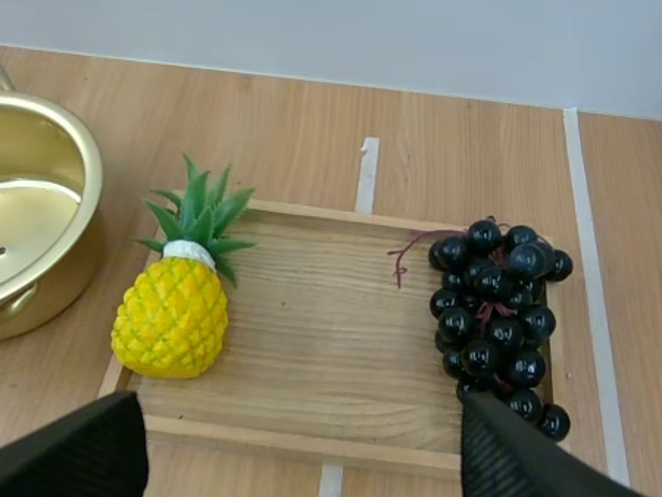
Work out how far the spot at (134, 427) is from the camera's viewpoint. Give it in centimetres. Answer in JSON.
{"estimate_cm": 11.5}
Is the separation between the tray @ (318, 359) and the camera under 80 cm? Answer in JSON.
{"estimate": true}
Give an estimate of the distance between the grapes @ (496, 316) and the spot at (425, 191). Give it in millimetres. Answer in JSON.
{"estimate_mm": 135}
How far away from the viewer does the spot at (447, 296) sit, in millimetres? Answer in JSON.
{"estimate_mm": 331}
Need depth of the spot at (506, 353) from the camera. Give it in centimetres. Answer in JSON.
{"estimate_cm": 30.0}
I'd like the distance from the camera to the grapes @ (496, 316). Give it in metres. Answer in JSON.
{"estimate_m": 0.319}
